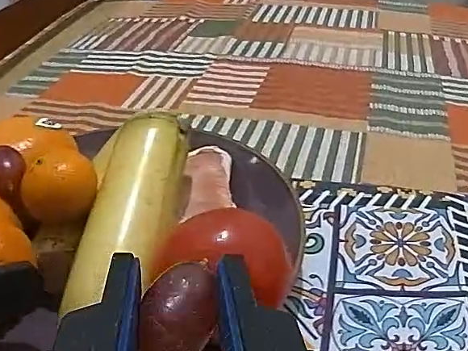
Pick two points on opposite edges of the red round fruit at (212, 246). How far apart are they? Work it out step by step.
Physical size ≈ 4.6 cm
Edges: (168, 234), (294, 269)
Apparent size = sqrt((294 - 168)^2 + (269 - 234)^2) = 131 px
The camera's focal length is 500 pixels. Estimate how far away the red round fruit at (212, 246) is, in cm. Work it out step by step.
Distance from the camera = focal length * physical size / apparent size = 500 * 4.6 / 131 = 17.6 cm
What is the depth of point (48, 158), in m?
0.209
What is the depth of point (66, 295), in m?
0.178
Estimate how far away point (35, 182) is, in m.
0.205
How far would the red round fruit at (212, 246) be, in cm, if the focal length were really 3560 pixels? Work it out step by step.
Distance from the camera = focal length * physical size / apparent size = 3560 * 4.6 / 131 = 125.0 cm
